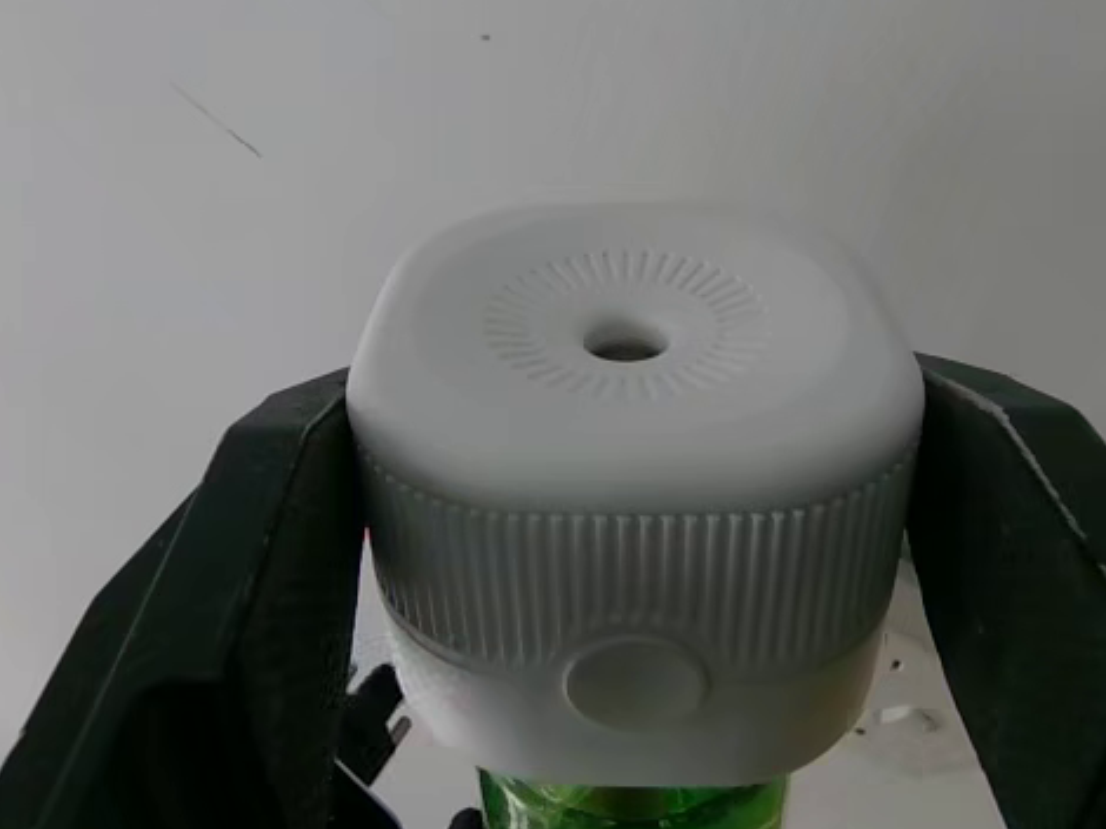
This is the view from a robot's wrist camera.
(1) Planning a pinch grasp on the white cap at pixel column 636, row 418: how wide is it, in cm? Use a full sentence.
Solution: The white cap at pixel column 636, row 418 is approximately 4.8 centimeters in width.
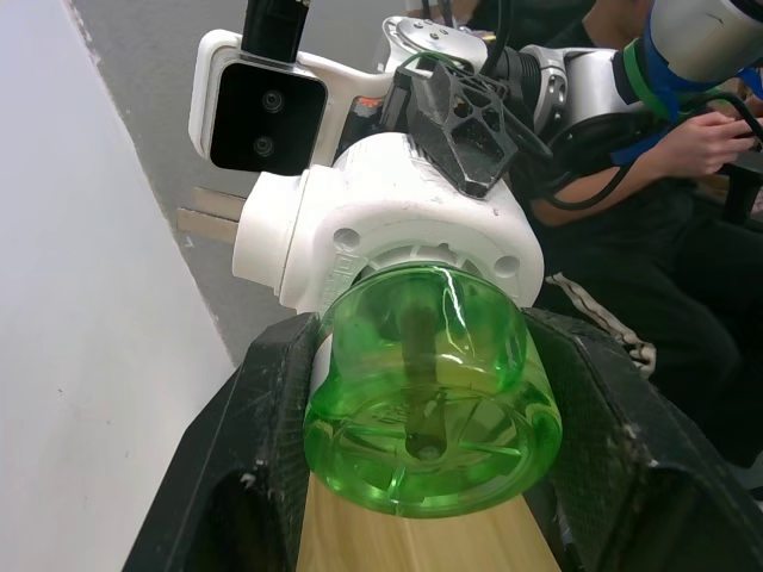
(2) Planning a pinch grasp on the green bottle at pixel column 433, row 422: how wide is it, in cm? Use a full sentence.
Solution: The green bottle at pixel column 433, row 422 is approximately 3.8 centimeters in width.
